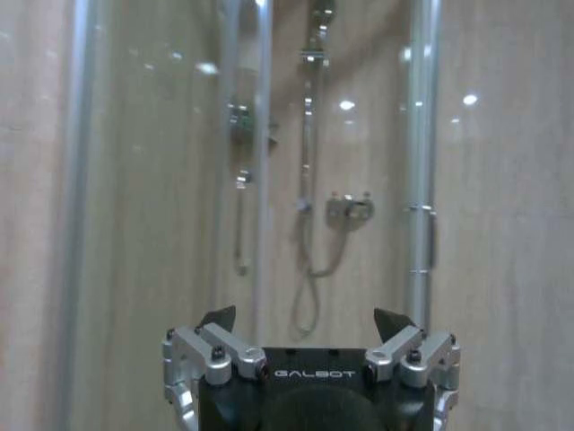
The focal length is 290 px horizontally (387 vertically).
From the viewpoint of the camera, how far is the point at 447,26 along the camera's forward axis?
49.44 inches

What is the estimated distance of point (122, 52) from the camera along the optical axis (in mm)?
756

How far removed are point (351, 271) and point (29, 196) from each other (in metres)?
1.12

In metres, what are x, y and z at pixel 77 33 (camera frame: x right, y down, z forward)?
(-0.540, -0.342, 0.729)

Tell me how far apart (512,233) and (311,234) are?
832 mm

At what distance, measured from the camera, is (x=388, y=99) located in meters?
1.35

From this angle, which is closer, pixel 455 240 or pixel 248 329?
pixel 248 329

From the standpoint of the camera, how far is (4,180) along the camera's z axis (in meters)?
0.60

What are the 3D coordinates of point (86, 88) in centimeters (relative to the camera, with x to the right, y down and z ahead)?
(-52.0, -24.0, 73.2)

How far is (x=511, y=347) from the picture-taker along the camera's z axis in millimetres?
1168

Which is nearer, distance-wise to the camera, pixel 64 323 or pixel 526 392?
pixel 64 323

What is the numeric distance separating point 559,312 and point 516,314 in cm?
14.2

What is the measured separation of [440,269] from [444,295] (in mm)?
98

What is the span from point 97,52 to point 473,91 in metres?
1.38

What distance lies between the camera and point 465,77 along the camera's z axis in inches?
50.03

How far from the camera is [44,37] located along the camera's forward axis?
2.213 feet

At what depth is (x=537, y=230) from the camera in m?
1.18

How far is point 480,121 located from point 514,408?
87.9 cm

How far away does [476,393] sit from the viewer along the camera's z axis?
46.69 inches

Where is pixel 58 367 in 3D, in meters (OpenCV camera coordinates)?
(-0.561, 0.272, 0.693)

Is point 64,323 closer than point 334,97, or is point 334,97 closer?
point 64,323
